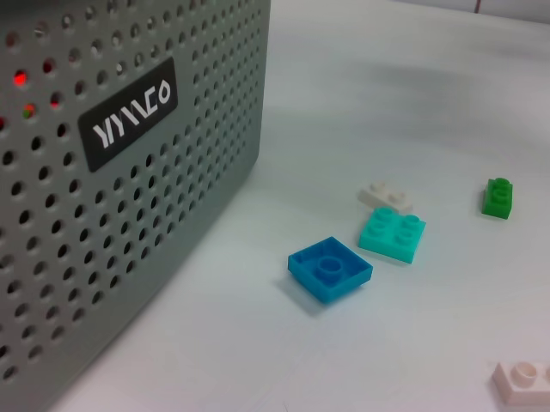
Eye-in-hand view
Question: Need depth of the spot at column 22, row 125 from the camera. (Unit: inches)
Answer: 5.9 inches

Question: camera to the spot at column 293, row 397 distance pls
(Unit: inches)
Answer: 8.7 inches

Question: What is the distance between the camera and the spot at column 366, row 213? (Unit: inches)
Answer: 13.1 inches

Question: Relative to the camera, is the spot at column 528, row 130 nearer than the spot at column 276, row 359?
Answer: No

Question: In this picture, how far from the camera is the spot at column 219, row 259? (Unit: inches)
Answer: 11.4 inches

